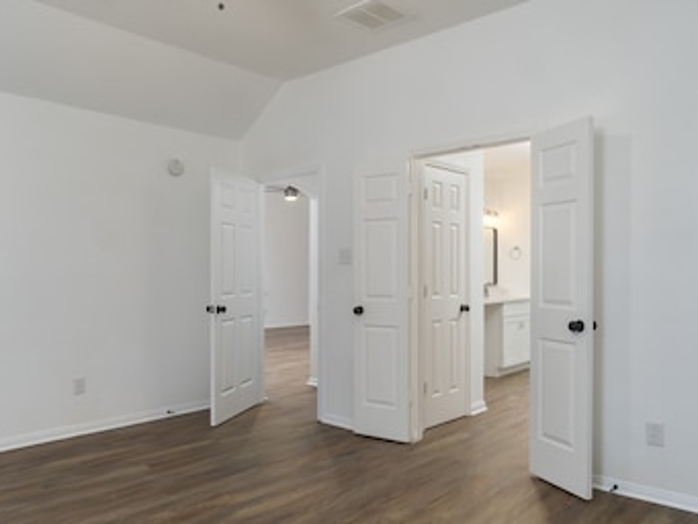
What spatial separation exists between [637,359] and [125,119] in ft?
14.6

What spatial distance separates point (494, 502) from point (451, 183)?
2.82 metres

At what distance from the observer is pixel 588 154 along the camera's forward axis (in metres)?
3.20

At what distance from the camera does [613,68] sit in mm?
3449

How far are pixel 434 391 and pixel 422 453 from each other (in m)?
0.78

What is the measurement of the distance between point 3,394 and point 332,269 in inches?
111

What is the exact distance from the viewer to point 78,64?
4226 millimetres

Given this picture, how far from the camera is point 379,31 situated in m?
4.22

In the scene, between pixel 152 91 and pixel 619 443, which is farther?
pixel 152 91

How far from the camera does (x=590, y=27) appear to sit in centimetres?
355

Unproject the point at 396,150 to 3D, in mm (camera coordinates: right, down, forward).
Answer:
(373, -883, 4479)

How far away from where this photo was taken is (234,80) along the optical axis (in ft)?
16.4

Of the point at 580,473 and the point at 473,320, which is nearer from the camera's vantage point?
the point at 580,473

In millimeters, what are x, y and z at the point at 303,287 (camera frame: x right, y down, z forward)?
(-1081, 648, 12706)

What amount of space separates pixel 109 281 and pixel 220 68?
6.88ft

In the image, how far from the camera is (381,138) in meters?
4.58

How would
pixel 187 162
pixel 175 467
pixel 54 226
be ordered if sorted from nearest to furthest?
1. pixel 175 467
2. pixel 54 226
3. pixel 187 162

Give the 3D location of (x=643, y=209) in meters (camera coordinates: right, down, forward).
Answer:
(1.73, -0.29, 3.28)

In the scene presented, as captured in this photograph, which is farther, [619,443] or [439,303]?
[439,303]

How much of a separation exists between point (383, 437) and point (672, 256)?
242cm

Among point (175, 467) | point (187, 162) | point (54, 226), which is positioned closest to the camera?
point (175, 467)

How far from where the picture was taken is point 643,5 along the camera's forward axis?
336cm

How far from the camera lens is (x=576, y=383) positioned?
3.19 meters
